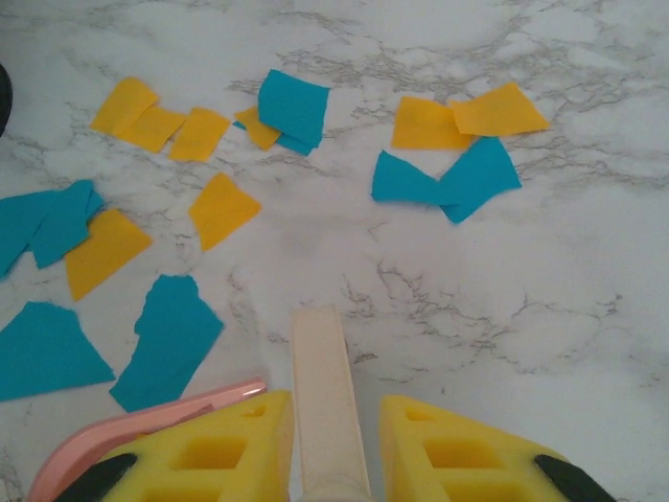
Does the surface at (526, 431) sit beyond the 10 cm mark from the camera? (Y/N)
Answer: Y
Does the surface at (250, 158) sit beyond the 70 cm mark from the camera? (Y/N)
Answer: N
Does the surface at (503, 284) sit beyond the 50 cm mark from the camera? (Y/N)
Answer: N
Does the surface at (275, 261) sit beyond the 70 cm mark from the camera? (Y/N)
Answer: N
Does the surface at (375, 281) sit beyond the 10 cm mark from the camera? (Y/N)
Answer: Y
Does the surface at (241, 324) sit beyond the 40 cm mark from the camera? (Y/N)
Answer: N
